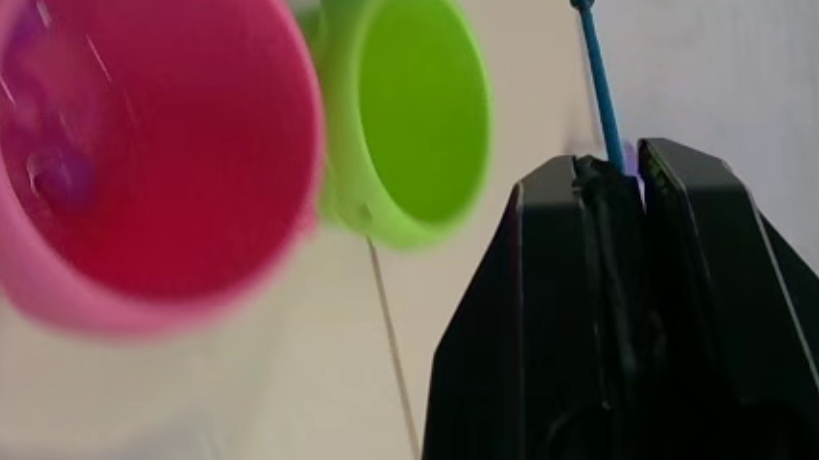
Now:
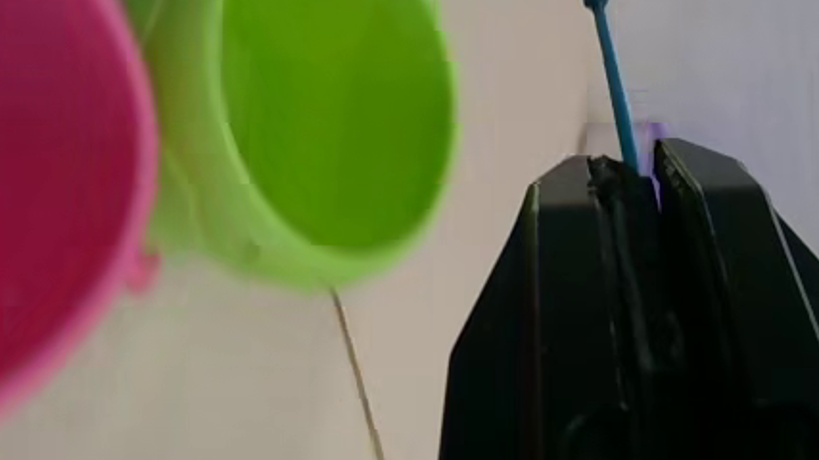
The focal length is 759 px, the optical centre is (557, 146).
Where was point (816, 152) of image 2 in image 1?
[764, 175]
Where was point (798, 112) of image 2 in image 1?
[750, 139]
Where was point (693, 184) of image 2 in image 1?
on the gripper
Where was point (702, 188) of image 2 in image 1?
on the gripper
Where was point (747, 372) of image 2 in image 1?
on the gripper
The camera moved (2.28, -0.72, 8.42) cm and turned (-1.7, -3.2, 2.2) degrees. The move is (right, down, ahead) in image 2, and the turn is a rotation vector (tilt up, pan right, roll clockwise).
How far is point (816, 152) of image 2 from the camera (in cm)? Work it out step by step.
In image 1: (764, 175)
Lens distortion: small
Corrected for the turn = (764, 175) rotated by (1.7, 3.2, -2.2) degrees = (811, 144)
Disparity in y = 144 − 152 = -8 px, too small to triangulate
Estimated depth ≈ 69.3 cm
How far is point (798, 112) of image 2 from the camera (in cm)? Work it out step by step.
In image 1: (750, 139)
Lens distortion: small
Corrected for the turn = (750, 139) rotated by (1.7, 3.2, -2.2) degrees = (795, 108)
Disparity in y = 108 − 112 = -4 px, too small to triangulate
Estimated depth ≈ 68.7 cm
